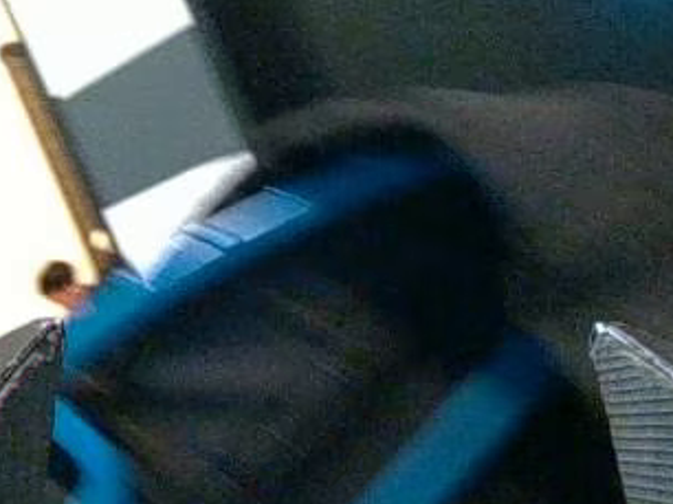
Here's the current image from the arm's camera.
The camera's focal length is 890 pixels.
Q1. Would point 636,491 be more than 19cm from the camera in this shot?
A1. No

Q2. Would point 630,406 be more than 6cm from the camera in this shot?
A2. Yes

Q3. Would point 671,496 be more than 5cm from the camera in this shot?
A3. Yes

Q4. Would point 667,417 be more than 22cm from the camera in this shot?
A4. No

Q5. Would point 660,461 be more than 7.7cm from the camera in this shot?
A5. Yes

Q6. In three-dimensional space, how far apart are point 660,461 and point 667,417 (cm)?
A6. ~0.6cm

